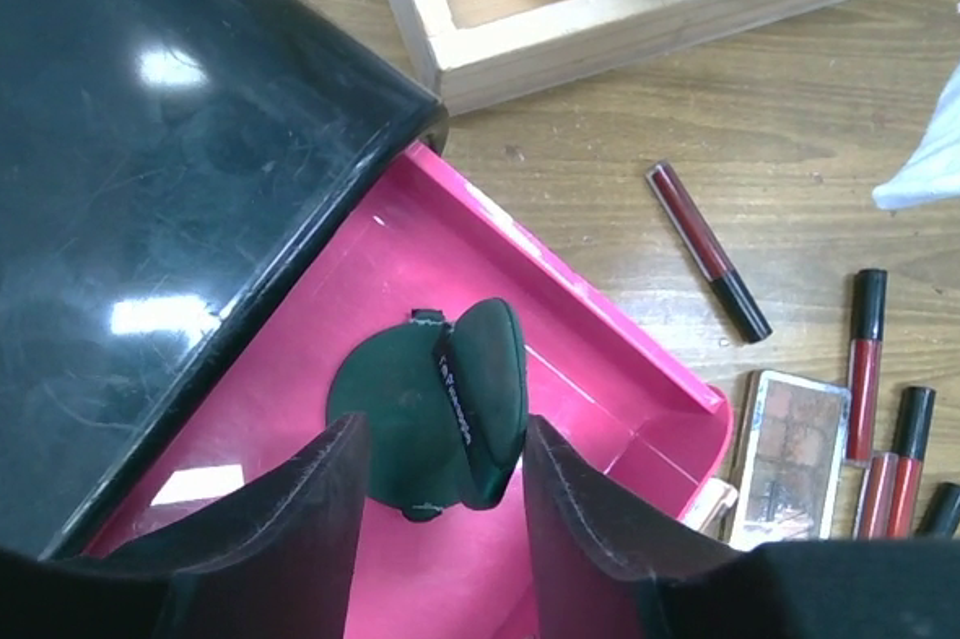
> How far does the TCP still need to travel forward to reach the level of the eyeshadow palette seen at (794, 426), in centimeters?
9.2 cm.
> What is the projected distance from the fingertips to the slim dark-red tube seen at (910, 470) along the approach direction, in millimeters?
77 mm.
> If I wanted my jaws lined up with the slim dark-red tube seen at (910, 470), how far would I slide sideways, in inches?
9.1 in right.
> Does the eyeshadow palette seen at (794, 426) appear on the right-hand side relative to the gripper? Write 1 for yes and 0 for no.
1
